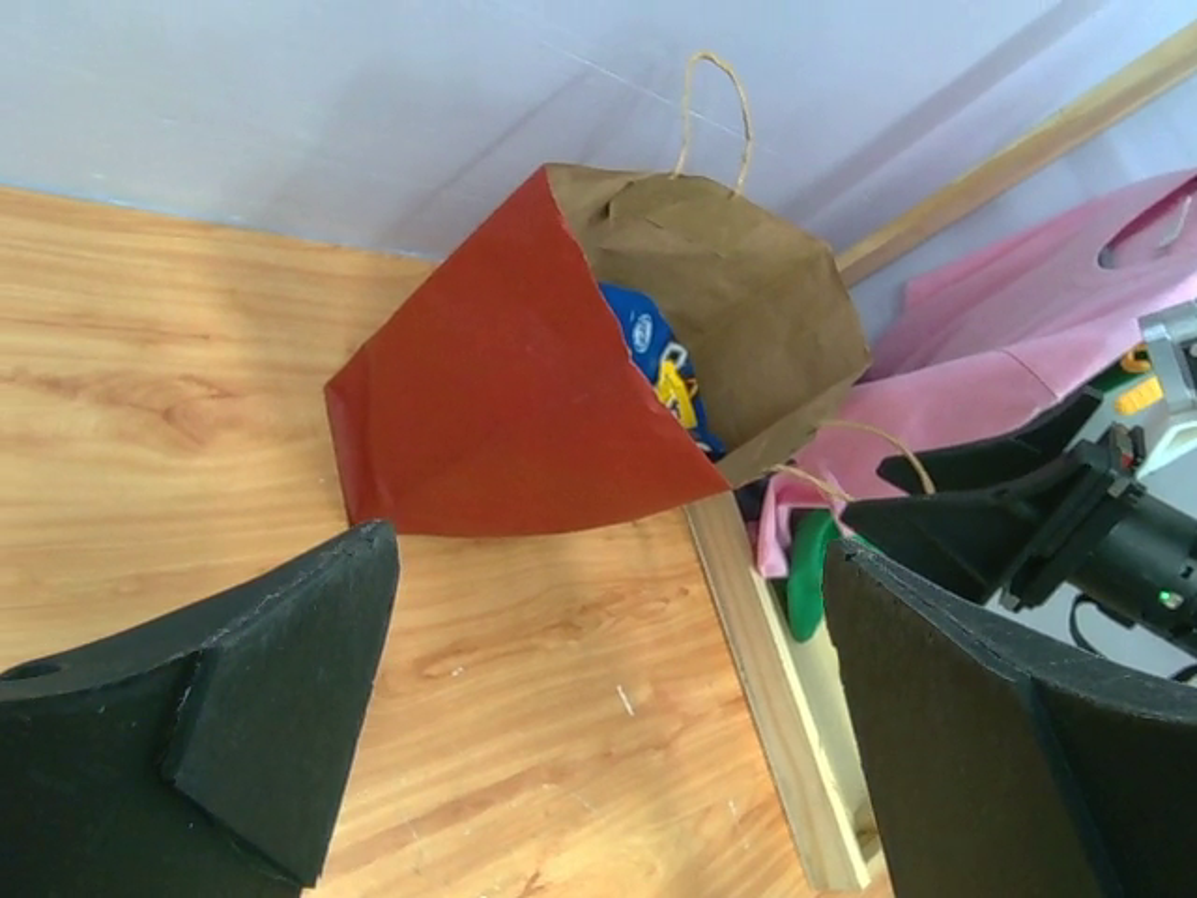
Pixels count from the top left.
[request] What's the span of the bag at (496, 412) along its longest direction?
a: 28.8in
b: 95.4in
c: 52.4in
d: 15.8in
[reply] d
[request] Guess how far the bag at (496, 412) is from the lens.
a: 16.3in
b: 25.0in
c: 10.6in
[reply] a
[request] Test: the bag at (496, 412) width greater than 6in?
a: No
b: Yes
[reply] b
